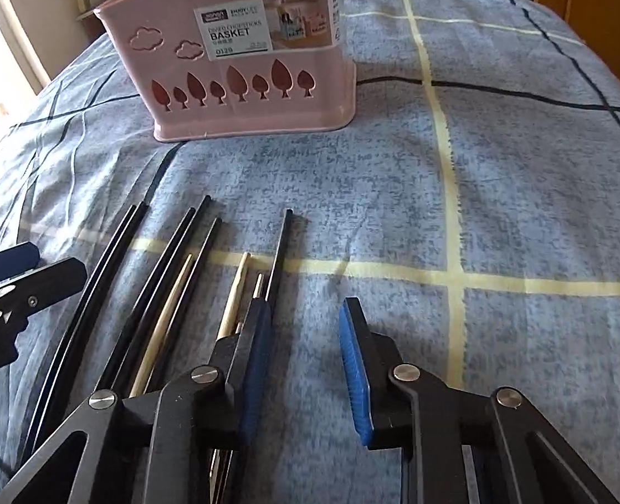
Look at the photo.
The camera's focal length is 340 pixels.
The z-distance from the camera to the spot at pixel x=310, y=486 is 0.099 metres.
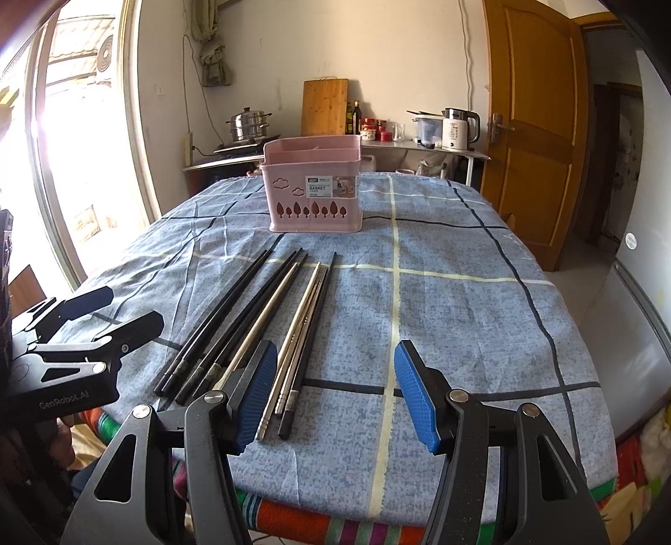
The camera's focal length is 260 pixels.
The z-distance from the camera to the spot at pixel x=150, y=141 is 1.050 metres.
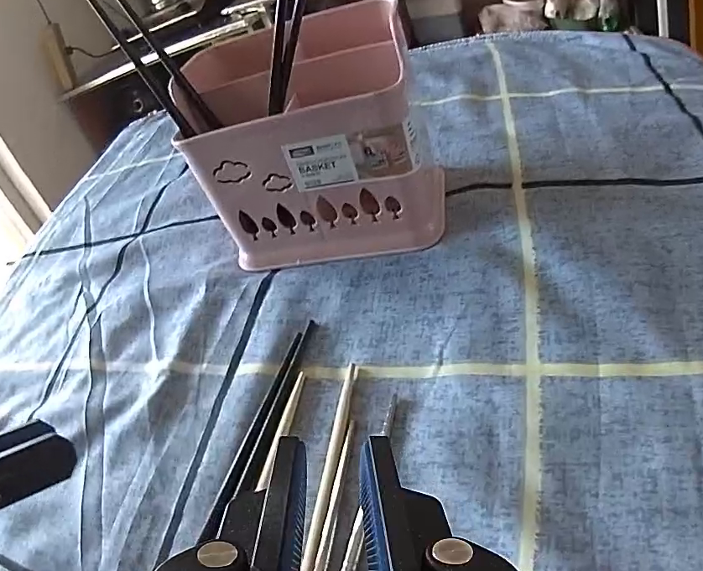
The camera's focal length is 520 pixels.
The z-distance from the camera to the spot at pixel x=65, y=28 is 1.359 metres.
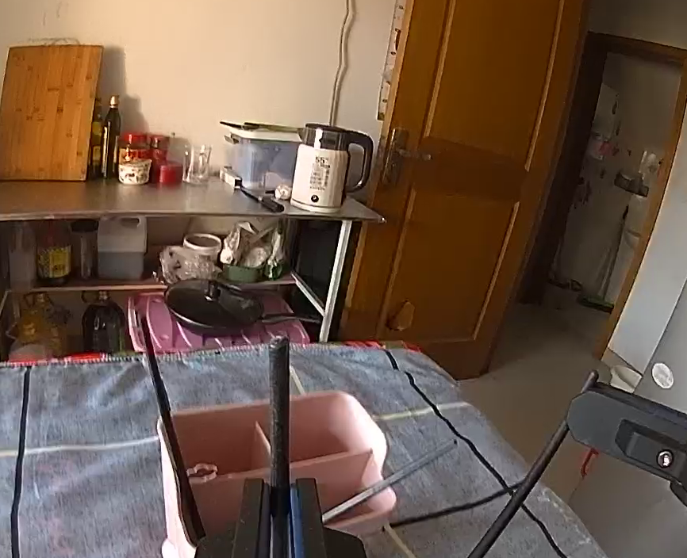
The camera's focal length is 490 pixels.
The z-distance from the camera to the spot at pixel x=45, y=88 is 1.196 metres.
